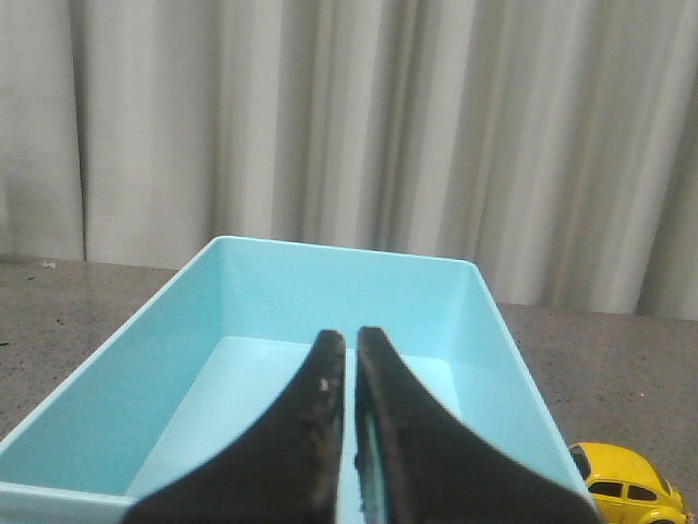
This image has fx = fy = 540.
If the camera had to face the yellow beetle @ (630, 493) squarely, which way would it rotate, left or right?

right

If the blue box @ (194, 366) were pushed a little toward the left edge of the frame, would it get farther from the centre?

yes

